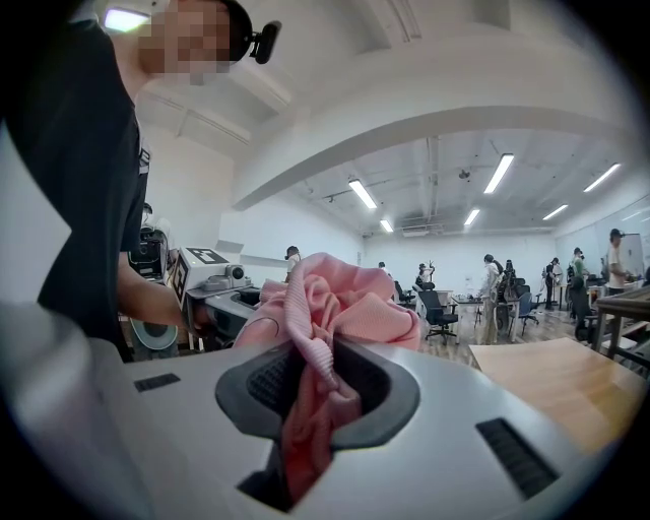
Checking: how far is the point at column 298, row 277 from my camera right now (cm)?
Around 10.6 cm.
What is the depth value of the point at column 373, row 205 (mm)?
3258 mm from the camera.
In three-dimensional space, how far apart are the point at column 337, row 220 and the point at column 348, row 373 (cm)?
Close to 462.9 cm.
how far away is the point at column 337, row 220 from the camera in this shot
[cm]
Approximately 453.1 cm.
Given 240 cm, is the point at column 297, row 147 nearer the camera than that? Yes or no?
yes
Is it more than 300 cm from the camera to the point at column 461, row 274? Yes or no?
yes
